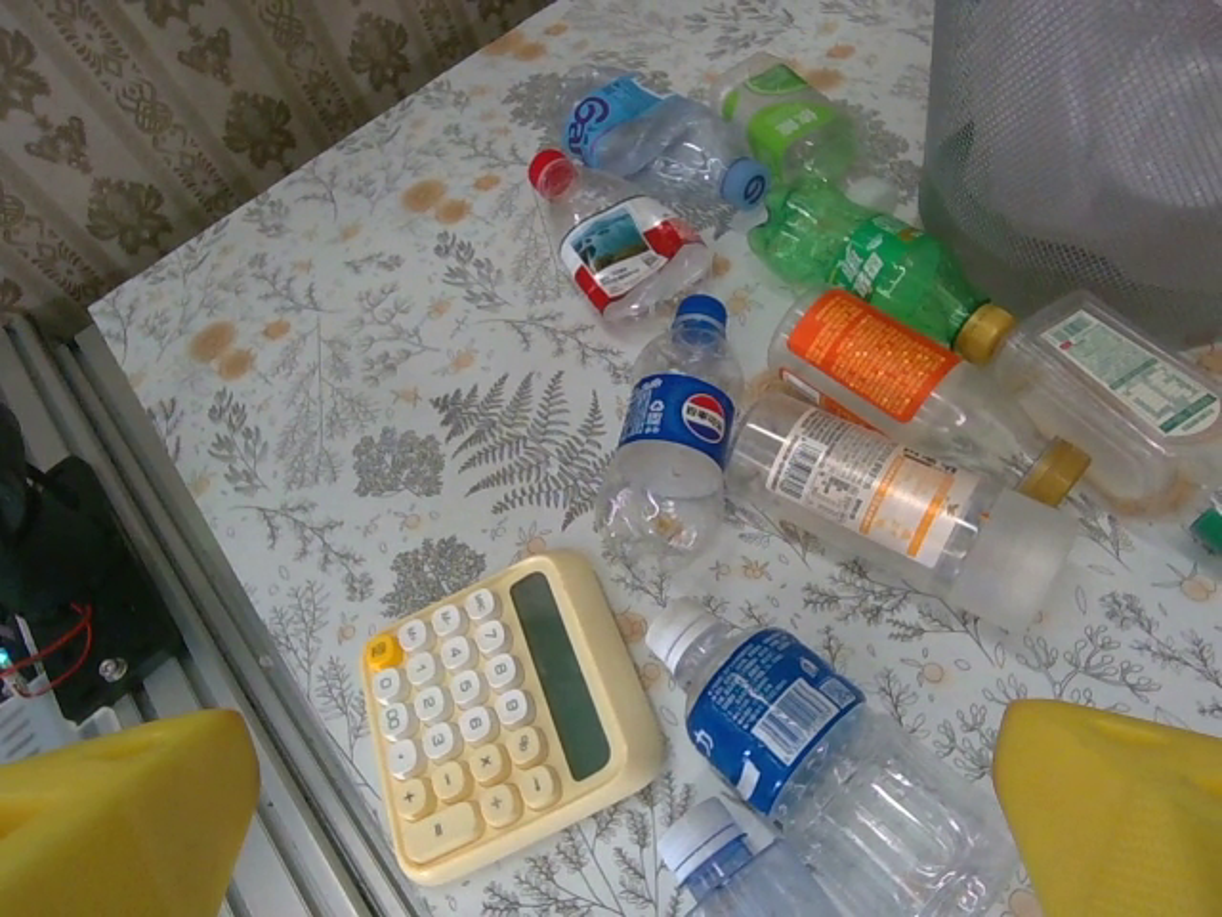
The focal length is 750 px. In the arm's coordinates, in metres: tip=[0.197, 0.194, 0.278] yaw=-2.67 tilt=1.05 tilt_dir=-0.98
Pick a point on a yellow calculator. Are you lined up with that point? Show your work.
Yellow calculator: pixel (510, 715)
Spot straight below the gripper: (741, 888)
Offset right in the picture ≈ -0.100 m
Offset up in the picture ≈ 0.073 m
Picture right, in the arm's axes = (cos(yaw), sin(yaw)) = (cos(-2.67), sin(-2.67)) = (-0.891, -0.454)
Picture up, in the arm's axes = (-sin(yaw), cos(yaw)) = (0.454, -0.891)
Move = offset right * picture right + offset up * picture up = -0.100 * (-0.891, -0.454) + 0.073 * (0.454, -0.891) = (0.122, -0.020) m
Target = tip + move = (0.197, 0.194) + (0.122, -0.020) = (0.319, 0.174) m
Distance to move = sqrt(0.122^2 + (-0.020)^2) = 0.124 m
Lined up (within 0.02 m)? 0.124 >= 0.02, so no
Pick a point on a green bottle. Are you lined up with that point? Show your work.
Green bottle: pixel (821, 237)
Spot straight below the gripper: (741, 888)
Offset right in the picture ≈ 0.080 m
Offset up in the picture ≈ 0.320 m
Picture right, in the arm's axes = (cos(yaw), sin(yaw)) = (cos(-2.67), sin(-2.67)) = (-0.891, -0.454)
Picture up, in the arm's axes = (-sin(yaw), cos(yaw)) = (0.454, -0.891)
Move = offset right * picture right + offset up * picture up = 0.080 * (-0.891, -0.454) + 0.320 * (0.454, -0.891) = (0.074, -0.321) m
Target = tip + move = (0.197, 0.194) + (0.074, -0.321) = (0.271, -0.127) m
Distance to move = sqrt(0.074^2 + (-0.321)^2) = 0.329 m
Lined up (within 0.02 m)? 0.329 >= 0.02, so no
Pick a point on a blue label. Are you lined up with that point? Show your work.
Blue label: pixel (774, 698)
Spot straight below the gripper: (741, 888)
Offset right in the picture ≈ 0.020 m
Offset up in the picture ≈ 0.062 m
Picture right, in the arm's axes = (cos(yaw), sin(yaw)) = (cos(-2.67), sin(-2.67)) = (-0.891, -0.454)
Picture up, in the arm's axes = (-sin(yaw), cos(yaw)) = (0.454, -0.891)
Move = offset right * picture right + offset up * picture up = 0.020 * (-0.891, -0.454) + 0.062 * (0.454, -0.891) = (0.010, -0.064) m
Target = tip + move = (0.197, 0.194) + (0.010, -0.064) = (0.207, 0.130) m
Distance to move = sqrt(0.010^2 + (-0.064)^2) = 0.065 m
Lined up (within 0.02 m)? 0.065 >= 0.02, so no
